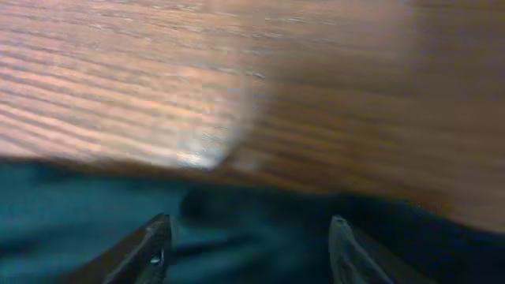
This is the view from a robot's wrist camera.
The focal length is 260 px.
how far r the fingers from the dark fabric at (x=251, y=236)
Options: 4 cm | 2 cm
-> 2 cm
